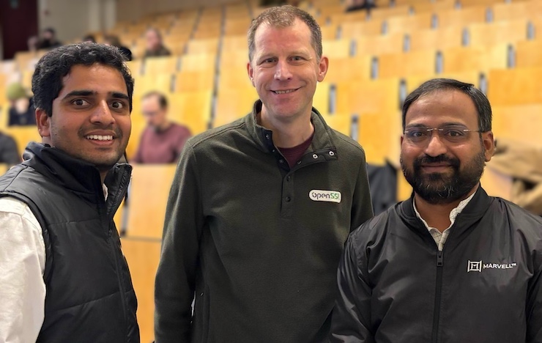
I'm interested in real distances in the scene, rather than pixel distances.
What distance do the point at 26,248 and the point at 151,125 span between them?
6.52ft

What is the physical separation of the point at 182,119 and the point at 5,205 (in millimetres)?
2247

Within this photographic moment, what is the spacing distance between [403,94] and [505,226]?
169 centimetres

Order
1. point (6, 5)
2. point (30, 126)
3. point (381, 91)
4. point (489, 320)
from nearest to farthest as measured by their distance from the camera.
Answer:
point (489, 320) → point (381, 91) → point (30, 126) → point (6, 5)

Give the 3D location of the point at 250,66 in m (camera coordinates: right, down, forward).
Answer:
(-0.03, -0.17, 1.00)

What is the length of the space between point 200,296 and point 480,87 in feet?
5.78

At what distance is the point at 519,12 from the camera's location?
3338 mm

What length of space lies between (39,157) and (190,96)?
2194 millimetres

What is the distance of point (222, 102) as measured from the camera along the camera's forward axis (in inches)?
112

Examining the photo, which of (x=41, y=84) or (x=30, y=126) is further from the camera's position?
(x=30, y=126)

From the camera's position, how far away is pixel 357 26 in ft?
12.4

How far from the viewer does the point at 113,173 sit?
2.93 ft

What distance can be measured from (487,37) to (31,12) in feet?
17.7

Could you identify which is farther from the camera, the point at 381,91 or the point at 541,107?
the point at 381,91

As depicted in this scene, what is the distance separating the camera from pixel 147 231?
217 centimetres

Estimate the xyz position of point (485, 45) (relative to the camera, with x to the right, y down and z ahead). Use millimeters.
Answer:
(973, -571, 2744)

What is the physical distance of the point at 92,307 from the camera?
75 centimetres

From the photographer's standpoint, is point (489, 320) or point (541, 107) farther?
point (541, 107)

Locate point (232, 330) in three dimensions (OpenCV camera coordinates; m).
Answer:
(-0.06, 0.24, 0.93)

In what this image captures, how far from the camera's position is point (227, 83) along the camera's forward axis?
128 inches

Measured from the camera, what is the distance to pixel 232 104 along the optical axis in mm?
2809

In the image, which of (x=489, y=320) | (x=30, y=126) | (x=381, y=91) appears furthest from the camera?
(x=30, y=126)

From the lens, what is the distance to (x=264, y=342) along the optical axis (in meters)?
0.92
